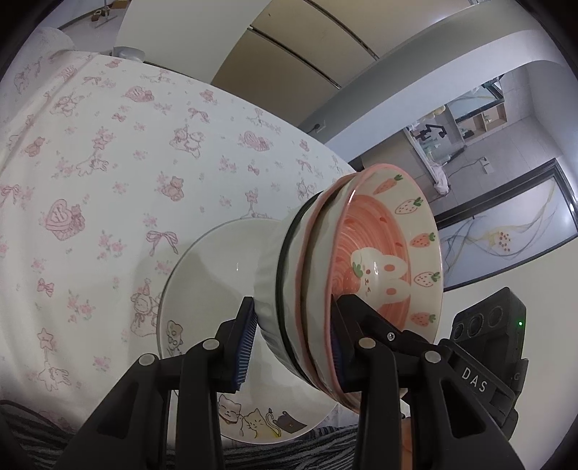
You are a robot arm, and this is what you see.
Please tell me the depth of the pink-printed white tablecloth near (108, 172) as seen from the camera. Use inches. around 6.3 inches
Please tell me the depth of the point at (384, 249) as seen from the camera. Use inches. around 6.1 inches
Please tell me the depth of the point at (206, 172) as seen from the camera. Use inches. around 9.4 inches
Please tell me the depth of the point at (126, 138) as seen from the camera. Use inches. around 7.1 inches
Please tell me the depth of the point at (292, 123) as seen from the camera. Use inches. around 41.6 inches
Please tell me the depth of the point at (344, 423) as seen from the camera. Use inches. around 9.2 inches
